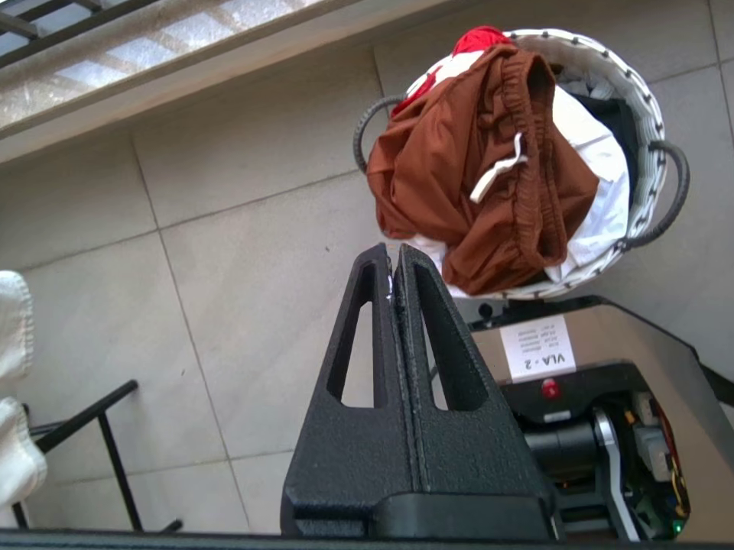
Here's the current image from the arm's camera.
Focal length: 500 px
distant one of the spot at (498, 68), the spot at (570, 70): The spot at (570, 70).
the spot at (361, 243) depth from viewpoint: 106.3 cm.
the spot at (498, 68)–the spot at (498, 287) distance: 26.5 cm.
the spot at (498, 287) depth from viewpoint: 65.4 cm.
